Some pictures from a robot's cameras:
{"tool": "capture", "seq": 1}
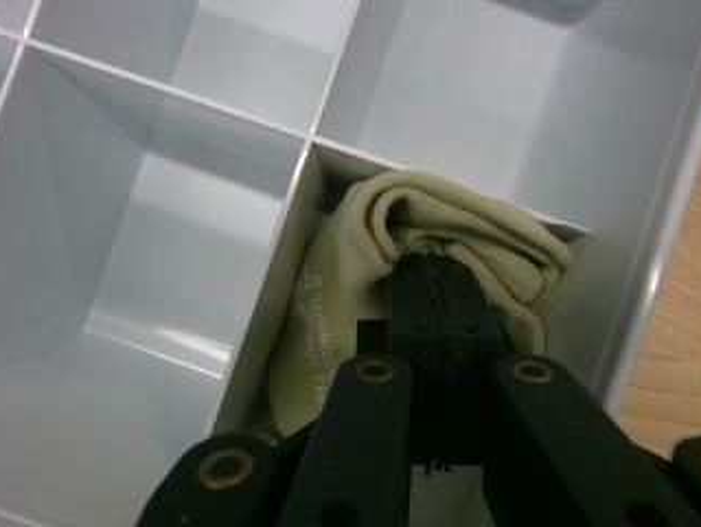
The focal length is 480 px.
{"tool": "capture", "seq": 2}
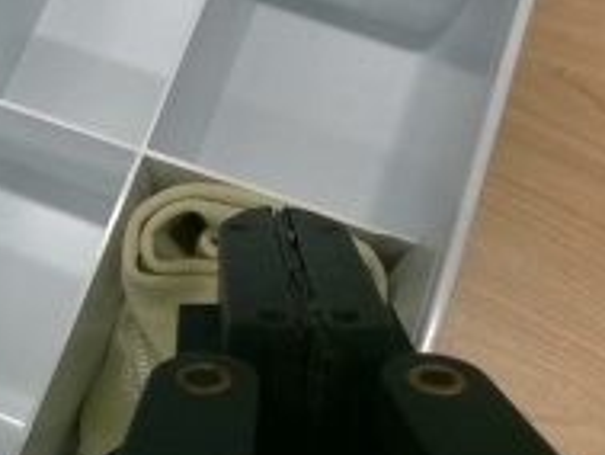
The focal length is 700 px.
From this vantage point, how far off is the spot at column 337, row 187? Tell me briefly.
About 7.9 inches from the camera.
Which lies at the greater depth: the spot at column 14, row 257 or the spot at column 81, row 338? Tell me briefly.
The spot at column 14, row 257 is farther.
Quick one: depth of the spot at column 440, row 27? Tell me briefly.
I'd estimate 7.9 inches.
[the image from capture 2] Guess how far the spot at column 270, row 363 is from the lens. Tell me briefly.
3.1 inches.
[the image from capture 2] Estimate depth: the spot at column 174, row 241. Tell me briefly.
It's about 5.8 inches away.
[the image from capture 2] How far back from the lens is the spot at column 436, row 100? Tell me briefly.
It's roughly 7.7 inches from the lens.
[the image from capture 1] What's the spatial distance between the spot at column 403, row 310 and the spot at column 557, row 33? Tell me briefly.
They're about 4.6 inches apart.
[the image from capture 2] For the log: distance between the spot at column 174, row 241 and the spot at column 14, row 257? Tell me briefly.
The distance is about 2.7 inches.
